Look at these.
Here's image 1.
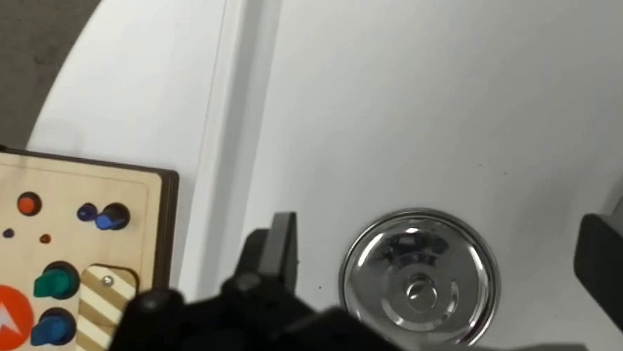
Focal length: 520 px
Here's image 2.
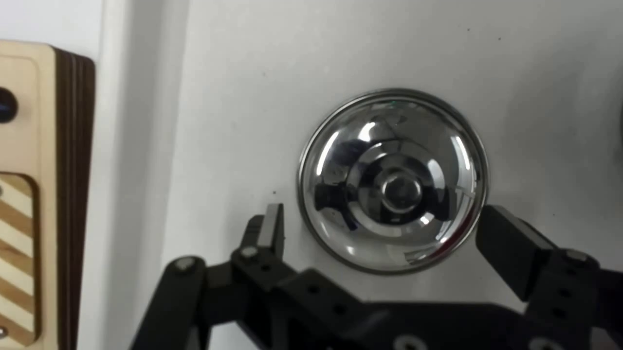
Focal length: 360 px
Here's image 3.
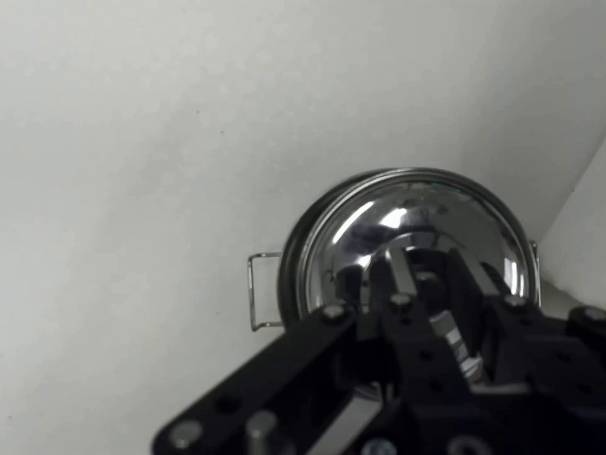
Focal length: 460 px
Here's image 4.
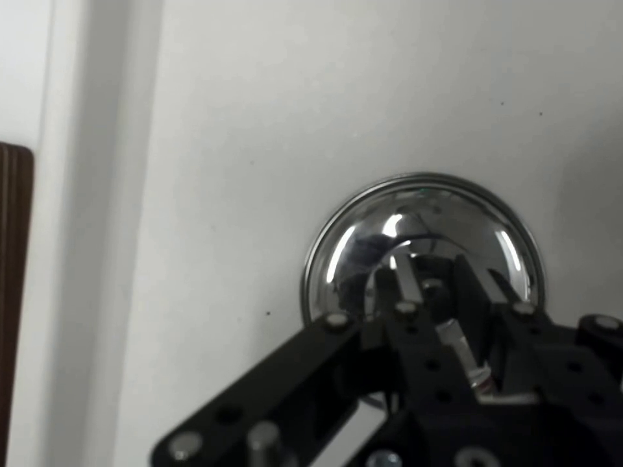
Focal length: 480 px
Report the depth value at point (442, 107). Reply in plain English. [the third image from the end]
172 millimeters or so.
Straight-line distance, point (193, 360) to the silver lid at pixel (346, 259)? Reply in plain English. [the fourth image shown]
That's roughly 73 millimeters.
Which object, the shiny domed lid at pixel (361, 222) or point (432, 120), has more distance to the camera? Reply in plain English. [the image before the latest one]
Point (432, 120), I'd say.
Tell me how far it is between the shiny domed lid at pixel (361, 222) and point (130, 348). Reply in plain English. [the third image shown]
The distance is about 134 millimeters.
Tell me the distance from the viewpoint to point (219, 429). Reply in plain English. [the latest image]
That's 87 millimeters.
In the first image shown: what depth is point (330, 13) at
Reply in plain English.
Around 301 millimeters.
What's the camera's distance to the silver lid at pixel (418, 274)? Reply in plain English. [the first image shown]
Depth: 305 millimeters.
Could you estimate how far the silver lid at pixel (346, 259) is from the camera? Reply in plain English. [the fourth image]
182 millimeters, roughly.
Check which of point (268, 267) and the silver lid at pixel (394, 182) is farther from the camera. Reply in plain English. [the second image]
The silver lid at pixel (394, 182).
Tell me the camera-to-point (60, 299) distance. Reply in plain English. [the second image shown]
Its depth is about 176 millimeters.
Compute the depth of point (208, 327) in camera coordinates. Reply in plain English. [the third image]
Close to 237 millimeters.
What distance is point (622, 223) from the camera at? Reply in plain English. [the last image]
Approximately 175 millimeters.
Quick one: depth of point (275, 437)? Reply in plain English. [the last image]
Depth: 87 millimeters.
